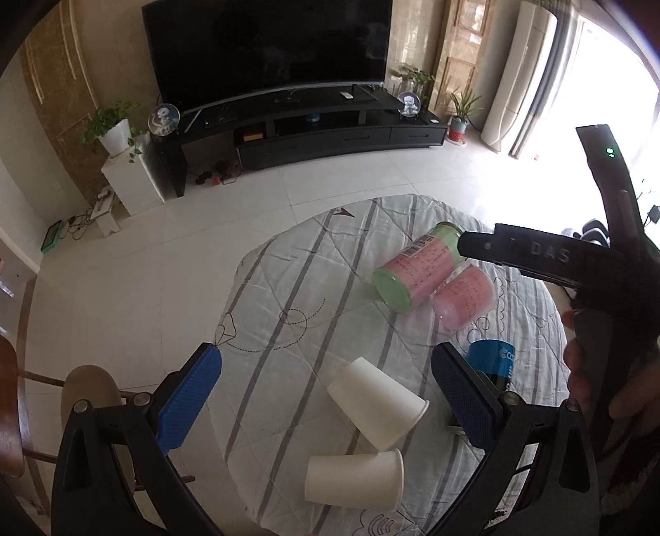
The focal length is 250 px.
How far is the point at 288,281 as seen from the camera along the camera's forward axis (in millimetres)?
335

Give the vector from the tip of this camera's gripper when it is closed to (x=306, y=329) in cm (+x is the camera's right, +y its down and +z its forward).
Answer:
(-2.1, 3.6, 17.3)

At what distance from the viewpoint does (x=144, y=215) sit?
4.495ft

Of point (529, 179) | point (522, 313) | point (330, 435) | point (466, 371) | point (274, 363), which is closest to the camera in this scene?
point (466, 371)

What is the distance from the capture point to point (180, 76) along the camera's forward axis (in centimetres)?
95.4

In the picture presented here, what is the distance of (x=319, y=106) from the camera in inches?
50.77

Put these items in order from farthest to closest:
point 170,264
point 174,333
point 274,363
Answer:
point 170,264, point 174,333, point 274,363

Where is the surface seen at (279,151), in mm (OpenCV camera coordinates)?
(-284, -758, 1461)

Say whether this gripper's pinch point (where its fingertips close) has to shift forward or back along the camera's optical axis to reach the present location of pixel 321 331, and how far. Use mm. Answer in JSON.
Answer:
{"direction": "forward", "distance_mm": 172}

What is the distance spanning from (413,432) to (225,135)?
195.6 centimetres

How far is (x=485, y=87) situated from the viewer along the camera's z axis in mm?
1588

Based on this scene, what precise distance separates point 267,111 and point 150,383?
1550 millimetres

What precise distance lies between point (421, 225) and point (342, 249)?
14.3 cm

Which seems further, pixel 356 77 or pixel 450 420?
pixel 356 77

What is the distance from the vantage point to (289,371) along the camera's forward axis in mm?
276

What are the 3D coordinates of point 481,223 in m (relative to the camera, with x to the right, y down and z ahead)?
(0.297, -0.090, 0.408)

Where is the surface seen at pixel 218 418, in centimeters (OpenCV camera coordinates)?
(-12.3, 17.2, 24.2)

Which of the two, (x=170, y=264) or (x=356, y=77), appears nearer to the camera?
(x=170, y=264)

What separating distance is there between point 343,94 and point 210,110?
2.869 feet

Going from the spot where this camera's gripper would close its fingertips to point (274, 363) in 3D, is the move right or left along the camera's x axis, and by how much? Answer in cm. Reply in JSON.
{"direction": "left", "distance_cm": 5.8}

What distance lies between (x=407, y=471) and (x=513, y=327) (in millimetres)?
256

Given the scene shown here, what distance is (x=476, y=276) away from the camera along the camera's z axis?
11.05 inches

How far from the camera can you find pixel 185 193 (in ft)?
4.789

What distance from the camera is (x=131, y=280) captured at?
112.5 centimetres

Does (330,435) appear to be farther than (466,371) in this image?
Yes

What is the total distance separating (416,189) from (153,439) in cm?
169.4

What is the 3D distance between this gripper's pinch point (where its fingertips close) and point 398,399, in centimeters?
13.1
